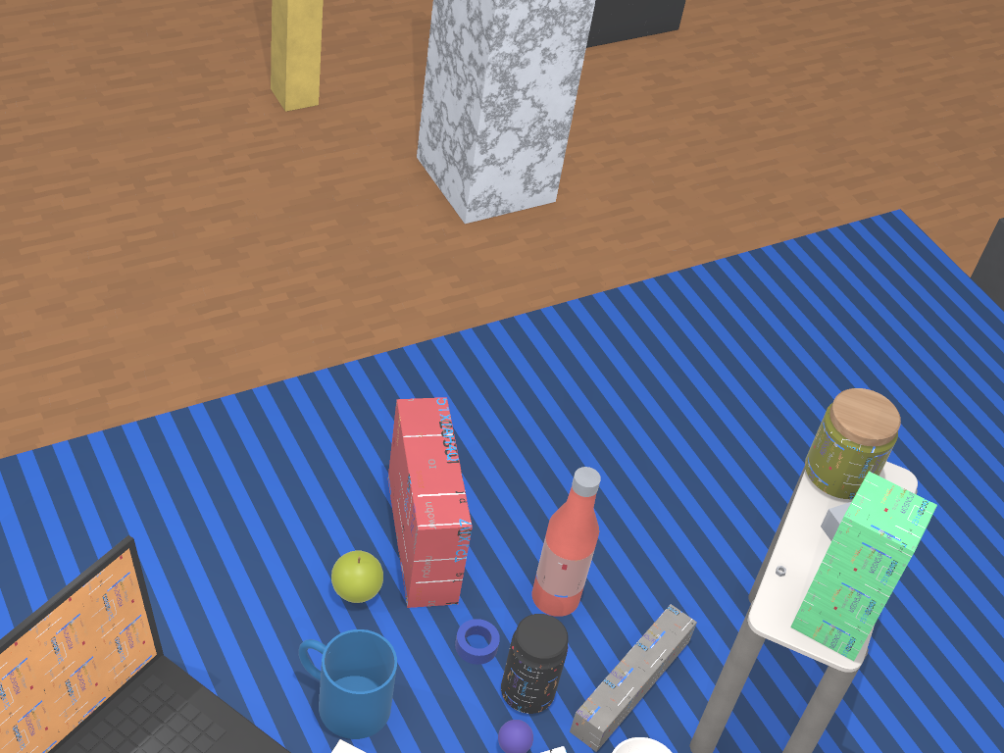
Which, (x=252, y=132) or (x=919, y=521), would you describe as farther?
(x=252, y=132)

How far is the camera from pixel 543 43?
3039mm

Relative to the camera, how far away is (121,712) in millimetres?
1587

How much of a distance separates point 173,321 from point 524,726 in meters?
1.632

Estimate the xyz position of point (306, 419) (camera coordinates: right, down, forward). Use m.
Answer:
(-0.262, 0.057, 1.930)

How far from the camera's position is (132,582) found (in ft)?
5.070

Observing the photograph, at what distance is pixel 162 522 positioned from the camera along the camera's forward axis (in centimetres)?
178.4

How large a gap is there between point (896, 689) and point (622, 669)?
0.353 metres

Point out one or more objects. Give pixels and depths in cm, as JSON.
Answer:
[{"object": "box", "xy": [863, 565], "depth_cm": 134.3}]

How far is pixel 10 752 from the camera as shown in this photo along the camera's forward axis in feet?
4.864

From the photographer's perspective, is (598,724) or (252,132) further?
(252,132)

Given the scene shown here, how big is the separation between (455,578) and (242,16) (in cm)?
246.8

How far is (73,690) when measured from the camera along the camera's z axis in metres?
1.530

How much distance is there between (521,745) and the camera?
1599 millimetres

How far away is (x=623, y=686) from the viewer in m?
1.652

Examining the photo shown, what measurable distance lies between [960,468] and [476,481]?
27.06 inches

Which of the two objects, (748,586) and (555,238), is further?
(555,238)

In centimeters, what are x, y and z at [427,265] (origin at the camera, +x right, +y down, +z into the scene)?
(-16.5, -24.8, 320.9)
